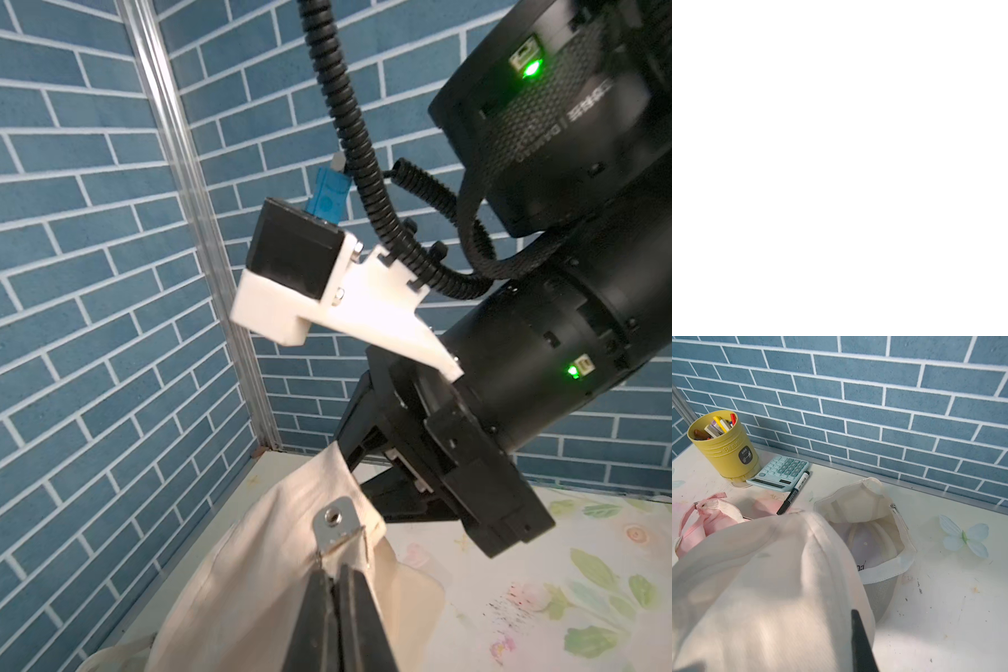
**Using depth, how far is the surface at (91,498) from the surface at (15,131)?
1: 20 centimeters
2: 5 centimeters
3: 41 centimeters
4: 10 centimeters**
3

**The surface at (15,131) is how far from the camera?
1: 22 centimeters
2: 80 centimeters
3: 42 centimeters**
3

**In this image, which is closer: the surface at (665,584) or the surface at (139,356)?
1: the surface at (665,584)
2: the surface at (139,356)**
1

